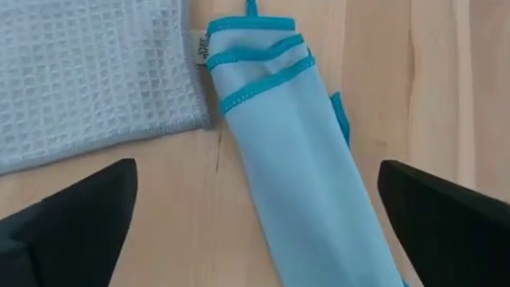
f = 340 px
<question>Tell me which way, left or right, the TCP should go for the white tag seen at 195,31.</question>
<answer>left</answer>
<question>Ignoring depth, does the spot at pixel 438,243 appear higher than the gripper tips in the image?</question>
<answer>no</answer>
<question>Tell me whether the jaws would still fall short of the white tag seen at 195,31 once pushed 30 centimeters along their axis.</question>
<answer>no</answer>
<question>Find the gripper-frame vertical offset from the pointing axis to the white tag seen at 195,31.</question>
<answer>up 3.5 centimeters</answer>
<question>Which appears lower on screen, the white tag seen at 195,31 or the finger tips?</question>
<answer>the finger tips</answer>
